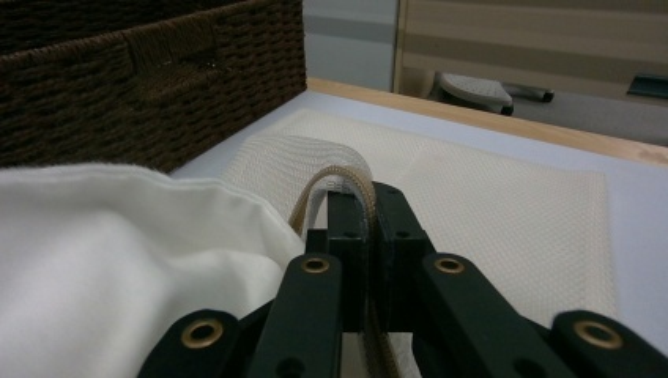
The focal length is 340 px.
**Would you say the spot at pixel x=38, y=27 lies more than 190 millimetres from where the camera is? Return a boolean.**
true

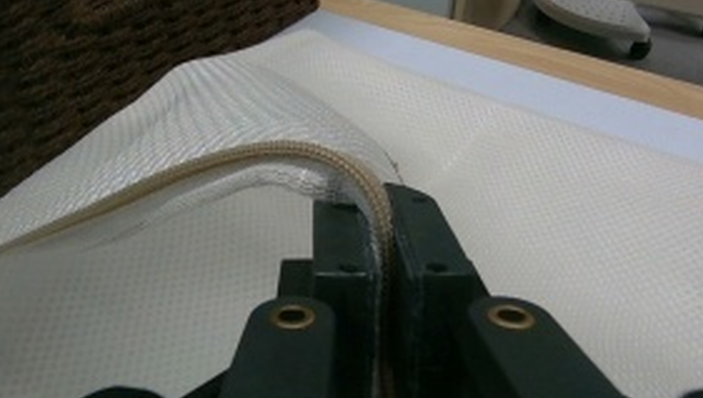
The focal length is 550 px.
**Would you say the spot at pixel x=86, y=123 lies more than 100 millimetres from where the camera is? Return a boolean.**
true

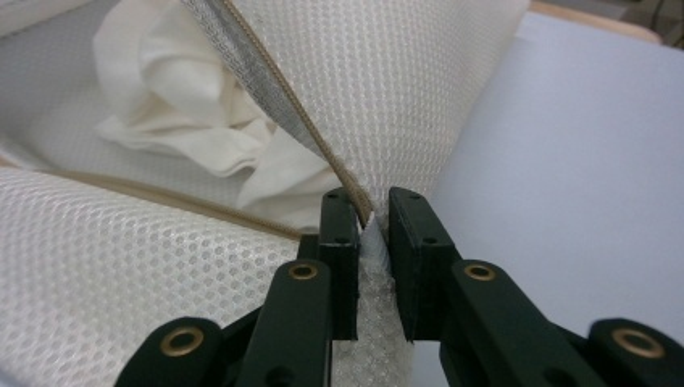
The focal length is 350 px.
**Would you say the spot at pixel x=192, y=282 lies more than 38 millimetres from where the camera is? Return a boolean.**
true

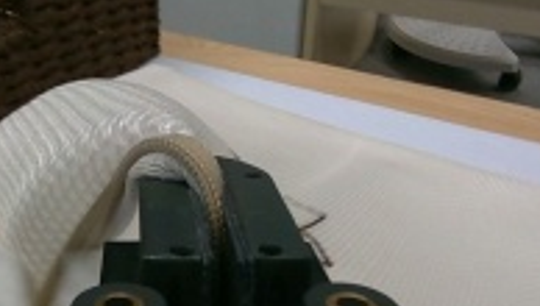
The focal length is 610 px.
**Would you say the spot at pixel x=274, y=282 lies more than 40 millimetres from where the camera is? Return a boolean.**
true

